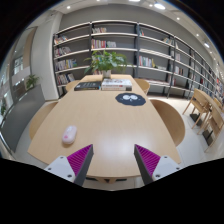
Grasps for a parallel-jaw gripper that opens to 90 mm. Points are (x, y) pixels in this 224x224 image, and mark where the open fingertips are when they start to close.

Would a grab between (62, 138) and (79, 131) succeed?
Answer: Yes

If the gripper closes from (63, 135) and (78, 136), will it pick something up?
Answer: Yes

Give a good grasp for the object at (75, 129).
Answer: [[60, 139], [76, 144]]

